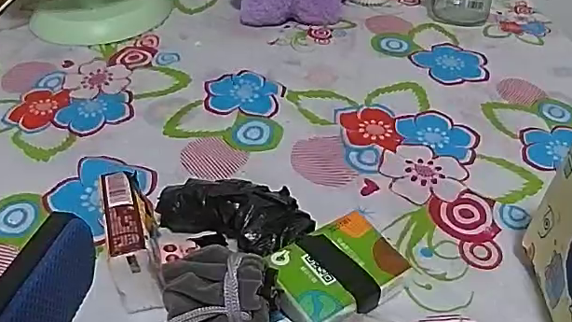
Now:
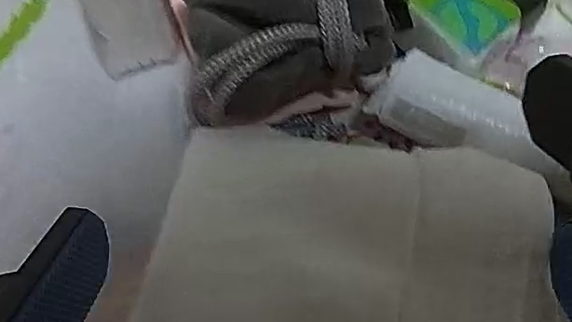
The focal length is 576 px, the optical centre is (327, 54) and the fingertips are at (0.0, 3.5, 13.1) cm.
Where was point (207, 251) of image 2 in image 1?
out of view
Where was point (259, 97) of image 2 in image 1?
out of view
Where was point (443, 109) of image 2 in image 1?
out of view
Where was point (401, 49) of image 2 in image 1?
[274, 319]
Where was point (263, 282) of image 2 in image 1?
out of view
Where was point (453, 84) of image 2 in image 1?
out of view
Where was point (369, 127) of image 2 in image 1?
out of view
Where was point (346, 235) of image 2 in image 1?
out of view
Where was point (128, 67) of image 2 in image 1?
[136, 308]
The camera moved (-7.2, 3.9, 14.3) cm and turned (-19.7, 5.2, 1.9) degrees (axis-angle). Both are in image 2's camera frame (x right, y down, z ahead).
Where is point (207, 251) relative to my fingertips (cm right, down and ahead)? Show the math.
Match in image 1: out of view, so can't triangulate
Depth by eye ≈ 11.7 cm
Right of the camera ≈ -2.6 cm
Down from the camera ≈ 4.2 cm
Offset = (right, down, depth) − fingertips = (-2.6, 4.2, 11.7) − (0.0, 3.5, 13.1) = (-2.6, 0.7, -1.4) cm
Between the fingers? maybe
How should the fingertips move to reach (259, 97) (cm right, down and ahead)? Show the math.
Match in image 1: out of view, so can't triangulate
Depth by eye ≈ 14.0 cm
Right of the camera = (x − centre x) × depth / focal length = (259 − 327) × 14.0 / 576 = -1.7 cm
Down from the camera = (y − centre y) × depth / focal length = (97 − 54) × 14.0 / 576 = 1.0 cm
Offset = (right, down, depth) − fingertips = (-1.7, 1.0, 14.0) − (0.0, 3.5, 13.1) = (-1.7, -2.5, 0.9) cm
Between the fingers? no
